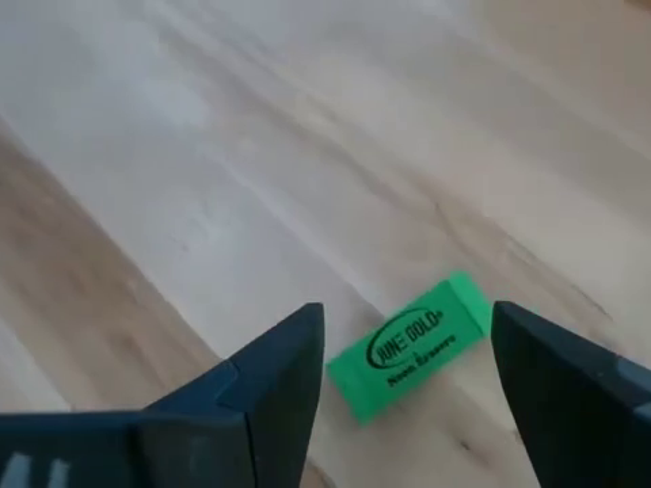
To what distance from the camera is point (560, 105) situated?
0.137 meters

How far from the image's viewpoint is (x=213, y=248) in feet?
0.494

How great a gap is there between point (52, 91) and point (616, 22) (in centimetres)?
21.0

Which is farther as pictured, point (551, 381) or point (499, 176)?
point (499, 176)

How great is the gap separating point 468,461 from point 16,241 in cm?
16.9

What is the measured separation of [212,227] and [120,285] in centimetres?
3.6

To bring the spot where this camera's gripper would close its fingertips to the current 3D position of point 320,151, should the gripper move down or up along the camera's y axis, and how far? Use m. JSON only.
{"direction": "up", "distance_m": 0.050}

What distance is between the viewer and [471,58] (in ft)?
0.484

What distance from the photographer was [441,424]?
12.2 centimetres

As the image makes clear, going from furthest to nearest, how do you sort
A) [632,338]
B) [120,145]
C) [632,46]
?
[120,145]
[632,46]
[632,338]

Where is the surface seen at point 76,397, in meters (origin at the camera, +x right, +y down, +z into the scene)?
(-0.079, 0.049, 0.148)

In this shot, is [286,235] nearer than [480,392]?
No

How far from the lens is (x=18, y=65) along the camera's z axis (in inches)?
7.41

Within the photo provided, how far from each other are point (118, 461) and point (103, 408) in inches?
5.09

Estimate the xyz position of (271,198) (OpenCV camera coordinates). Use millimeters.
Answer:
(-18, -15, 151)

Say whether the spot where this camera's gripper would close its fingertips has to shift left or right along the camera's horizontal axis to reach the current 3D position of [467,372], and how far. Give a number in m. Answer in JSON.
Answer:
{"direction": "right", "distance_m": 0.019}

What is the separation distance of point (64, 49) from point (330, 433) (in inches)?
7.04

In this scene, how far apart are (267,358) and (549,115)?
0.394 feet

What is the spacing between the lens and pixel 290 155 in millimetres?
153

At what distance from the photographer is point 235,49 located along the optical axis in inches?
6.64

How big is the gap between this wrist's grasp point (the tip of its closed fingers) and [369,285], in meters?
0.031

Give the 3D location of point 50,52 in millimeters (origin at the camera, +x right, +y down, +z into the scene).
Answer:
(-109, -77, 187)

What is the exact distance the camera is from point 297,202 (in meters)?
0.148

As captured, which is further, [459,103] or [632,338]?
[459,103]

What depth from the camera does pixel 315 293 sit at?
0.457ft

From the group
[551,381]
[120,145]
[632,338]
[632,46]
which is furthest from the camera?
[120,145]

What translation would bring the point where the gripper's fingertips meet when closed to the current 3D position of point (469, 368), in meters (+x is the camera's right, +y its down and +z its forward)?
(0.020, 0.018, 0.017)
